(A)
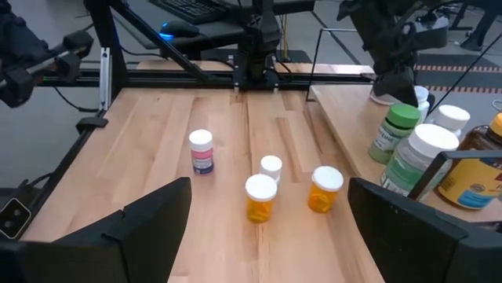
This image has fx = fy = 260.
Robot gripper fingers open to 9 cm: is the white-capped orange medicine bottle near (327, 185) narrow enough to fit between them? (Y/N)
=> Y
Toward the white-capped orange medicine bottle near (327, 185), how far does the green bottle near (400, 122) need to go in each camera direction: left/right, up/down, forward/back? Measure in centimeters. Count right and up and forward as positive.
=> -11.9, -9.3, -1.8
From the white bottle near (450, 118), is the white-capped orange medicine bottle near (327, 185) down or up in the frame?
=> down
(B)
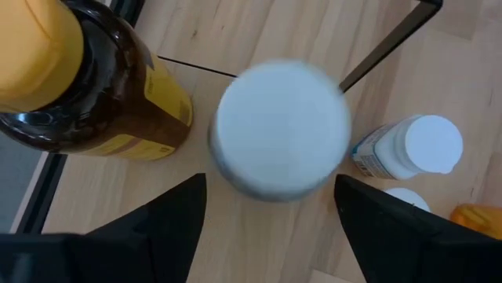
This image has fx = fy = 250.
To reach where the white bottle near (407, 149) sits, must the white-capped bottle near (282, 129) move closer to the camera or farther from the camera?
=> farther
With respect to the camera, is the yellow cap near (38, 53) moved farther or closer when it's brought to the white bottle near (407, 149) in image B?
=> farther
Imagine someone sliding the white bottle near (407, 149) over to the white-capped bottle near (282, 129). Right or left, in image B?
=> left
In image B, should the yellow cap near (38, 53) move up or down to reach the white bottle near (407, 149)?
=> down
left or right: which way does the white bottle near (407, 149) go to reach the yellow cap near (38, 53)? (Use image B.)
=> left
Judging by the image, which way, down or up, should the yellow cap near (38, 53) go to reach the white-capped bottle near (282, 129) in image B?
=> down
